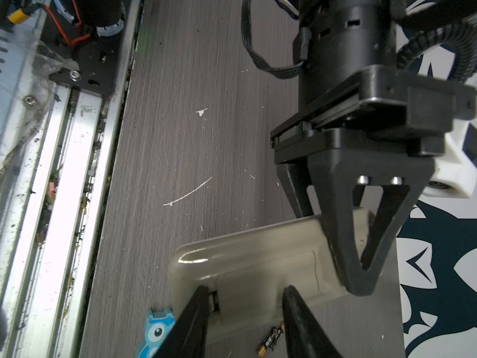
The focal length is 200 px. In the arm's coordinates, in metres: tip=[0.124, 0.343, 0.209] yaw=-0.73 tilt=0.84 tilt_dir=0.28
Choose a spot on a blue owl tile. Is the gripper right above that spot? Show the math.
Blue owl tile: pixel (160, 321)
Where the gripper would land: (240, 293)
Gap right in the picture: about -0.006 m
Gap up in the picture: about -0.068 m
Picture right, in the arm's axes = (cos(yaw), sin(yaw)) = (cos(-0.73), sin(-0.73)) = (0.745, -0.667)
Picture up, in the arm's axes = (-sin(yaw), cos(yaw)) = (0.667, 0.745)
Move = gap right * picture right + gap up * picture up = -0.006 * (0.745, -0.667) + (-0.068) * (0.667, 0.745) = (-0.050, -0.047) m
New position = tip + move = (0.124, 0.343) + (-0.050, -0.047) = (0.074, 0.296) m
Length of the move = sqrt((-0.050)^2 + (-0.047)^2) = 0.069 m
Lined up (within 0.02 m)? 0.069 >= 0.02, so no
